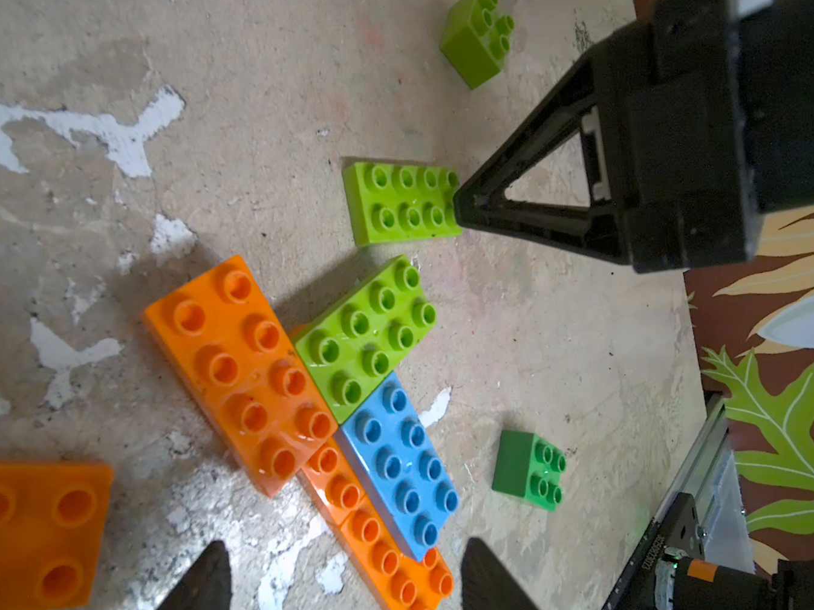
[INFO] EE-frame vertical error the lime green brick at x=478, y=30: up 12.4 centimeters
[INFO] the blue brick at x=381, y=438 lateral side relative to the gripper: right
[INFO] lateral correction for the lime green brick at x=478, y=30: right 6.7 centimeters
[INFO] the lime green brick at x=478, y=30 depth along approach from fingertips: 19.1 centimeters
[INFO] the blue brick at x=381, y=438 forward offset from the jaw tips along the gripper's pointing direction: 5.5 centimeters
